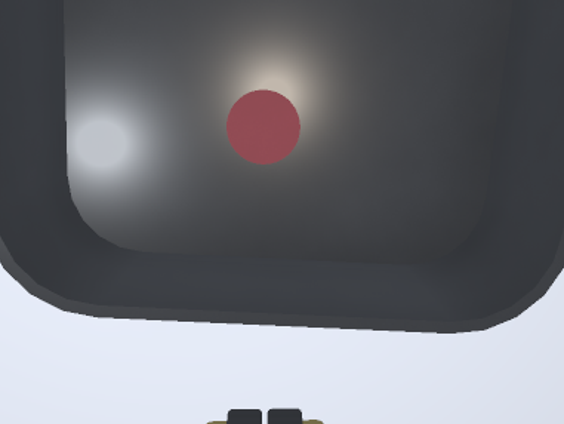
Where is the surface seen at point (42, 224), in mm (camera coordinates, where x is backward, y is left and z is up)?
(-244, 112, -6)

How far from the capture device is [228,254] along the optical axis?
29.4cm

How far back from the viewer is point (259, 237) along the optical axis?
0.29m

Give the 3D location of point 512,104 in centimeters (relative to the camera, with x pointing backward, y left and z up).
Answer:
(-26.4, -11.6, 5.4)

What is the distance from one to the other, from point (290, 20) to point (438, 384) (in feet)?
0.74

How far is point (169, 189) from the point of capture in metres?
0.29

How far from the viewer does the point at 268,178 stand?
28.6cm

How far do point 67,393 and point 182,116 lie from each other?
0.18 meters

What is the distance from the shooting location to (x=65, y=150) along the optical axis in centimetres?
27.9

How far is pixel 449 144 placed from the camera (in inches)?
11.18

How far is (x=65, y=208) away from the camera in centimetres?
27.4

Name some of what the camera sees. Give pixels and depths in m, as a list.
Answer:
- cylinder [262,126]: 0.239 m
- bin [379,85]: 0.277 m

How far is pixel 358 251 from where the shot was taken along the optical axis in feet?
0.97

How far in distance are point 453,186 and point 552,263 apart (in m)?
0.08
